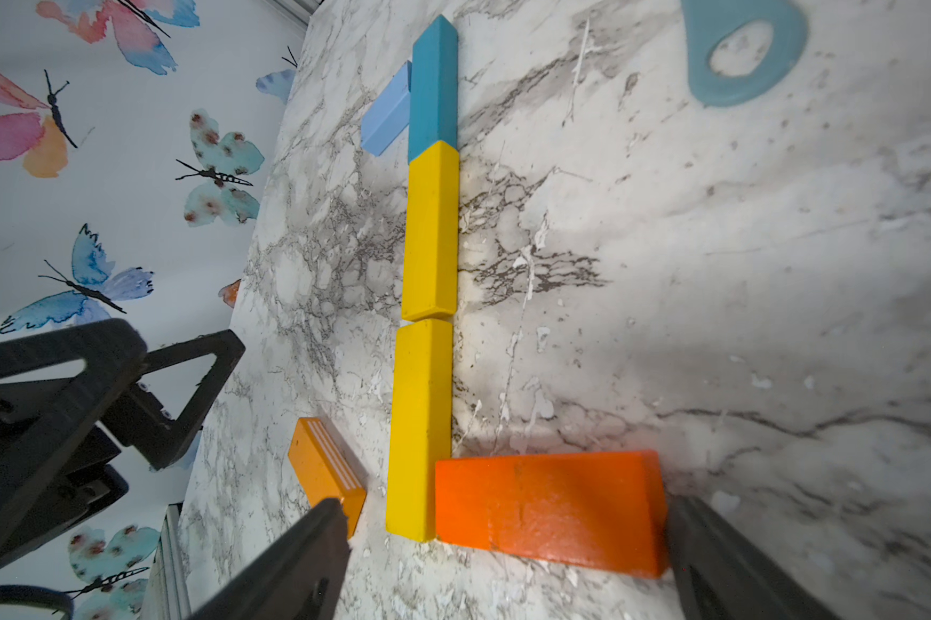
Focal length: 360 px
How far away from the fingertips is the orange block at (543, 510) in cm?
about 2.4 centimeters
